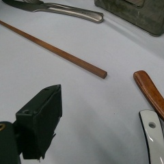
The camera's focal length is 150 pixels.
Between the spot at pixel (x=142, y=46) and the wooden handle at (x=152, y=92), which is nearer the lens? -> the wooden handle at (x=152, y=92)
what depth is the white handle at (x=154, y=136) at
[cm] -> 11.2 cm
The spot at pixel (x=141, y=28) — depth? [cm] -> 21.8 cm
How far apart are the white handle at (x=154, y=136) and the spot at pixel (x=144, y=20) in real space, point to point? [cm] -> 16.6 cm
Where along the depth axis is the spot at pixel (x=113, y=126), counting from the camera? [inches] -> 5.3 in
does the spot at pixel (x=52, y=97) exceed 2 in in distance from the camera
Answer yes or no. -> yes
